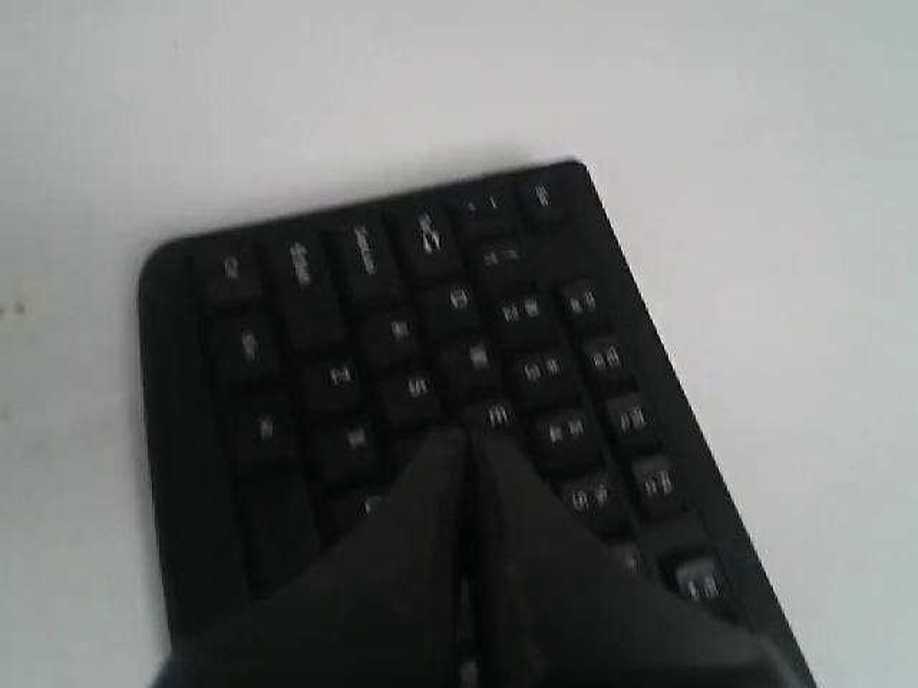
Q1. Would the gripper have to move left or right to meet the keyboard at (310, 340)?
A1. My answer: left.

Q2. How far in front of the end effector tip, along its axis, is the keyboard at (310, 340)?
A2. 7.7 centimetres or so.

